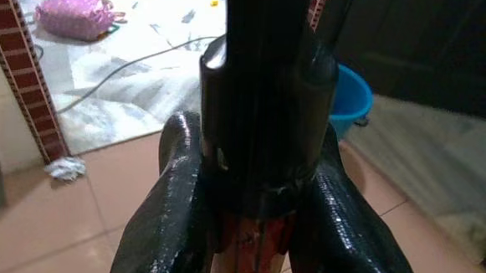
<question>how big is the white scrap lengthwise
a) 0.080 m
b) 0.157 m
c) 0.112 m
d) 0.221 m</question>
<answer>c</answer>
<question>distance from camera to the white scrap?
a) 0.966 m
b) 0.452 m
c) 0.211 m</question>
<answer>a</answer>
